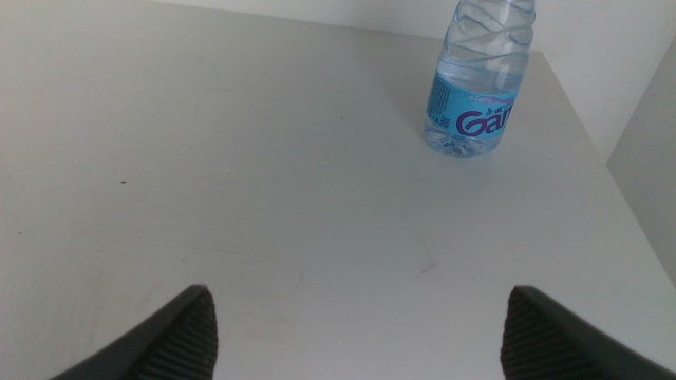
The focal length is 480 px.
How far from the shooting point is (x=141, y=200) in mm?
323

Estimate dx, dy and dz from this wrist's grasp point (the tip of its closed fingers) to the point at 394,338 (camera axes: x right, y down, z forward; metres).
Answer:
(0.025, 0.050, 0.144)

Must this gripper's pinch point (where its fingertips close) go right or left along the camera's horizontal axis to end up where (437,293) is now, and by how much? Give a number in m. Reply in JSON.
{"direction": "right", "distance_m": 0.054}

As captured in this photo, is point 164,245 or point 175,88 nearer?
point 164,245

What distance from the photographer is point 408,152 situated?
402 millimetres

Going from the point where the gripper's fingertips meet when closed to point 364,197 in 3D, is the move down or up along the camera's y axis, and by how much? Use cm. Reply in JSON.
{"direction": "up", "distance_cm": 2.5}

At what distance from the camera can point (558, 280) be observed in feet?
1.013

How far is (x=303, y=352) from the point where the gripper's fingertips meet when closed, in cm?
14.4

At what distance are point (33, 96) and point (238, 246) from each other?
0.245 meters

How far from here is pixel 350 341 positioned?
0.258 m

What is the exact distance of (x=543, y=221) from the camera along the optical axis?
353 millimetres

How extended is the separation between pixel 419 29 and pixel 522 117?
0.198m

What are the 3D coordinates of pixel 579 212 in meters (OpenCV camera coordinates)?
(0.184, 0.018, 0.365)

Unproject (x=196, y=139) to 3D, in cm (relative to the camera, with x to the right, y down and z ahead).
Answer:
(-11.2, -4.0, 38.2)

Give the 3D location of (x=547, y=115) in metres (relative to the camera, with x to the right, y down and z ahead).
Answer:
(0.209, -0.074, 0.479)

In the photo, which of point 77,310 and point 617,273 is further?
point 617,273

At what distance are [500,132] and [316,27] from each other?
0.297m

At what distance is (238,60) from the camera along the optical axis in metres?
0.494

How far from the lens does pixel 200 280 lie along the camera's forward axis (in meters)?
0.278

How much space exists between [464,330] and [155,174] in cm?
23.4

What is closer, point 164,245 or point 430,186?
point 164,245

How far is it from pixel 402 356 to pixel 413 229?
3.90 inches

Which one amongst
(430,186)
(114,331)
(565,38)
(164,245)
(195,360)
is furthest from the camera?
(565,38)

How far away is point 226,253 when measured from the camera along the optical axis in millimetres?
295

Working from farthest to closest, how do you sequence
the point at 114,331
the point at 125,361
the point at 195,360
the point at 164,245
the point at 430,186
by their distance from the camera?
1. the point at 430,186
2. the point at 164,245
3. the point at 114,331
4. the point at 195,360
5. the point at 125,361

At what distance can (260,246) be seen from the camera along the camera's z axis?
303 mm
